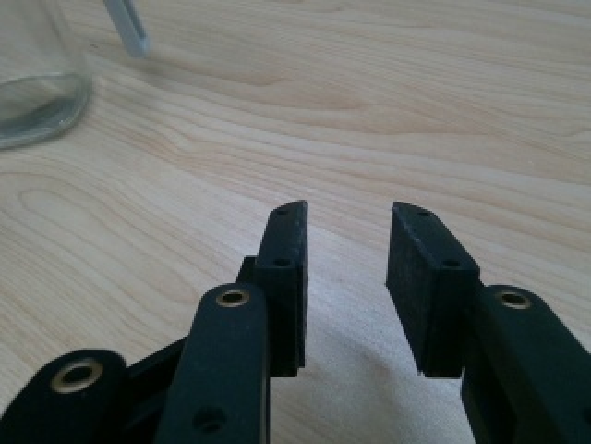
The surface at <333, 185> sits 169 millimetres from the camera.
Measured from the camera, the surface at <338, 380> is 117 millimetres away.
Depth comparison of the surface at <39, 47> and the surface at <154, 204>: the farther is the surface at <39, 47>.
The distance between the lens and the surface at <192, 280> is 144 millimetres.
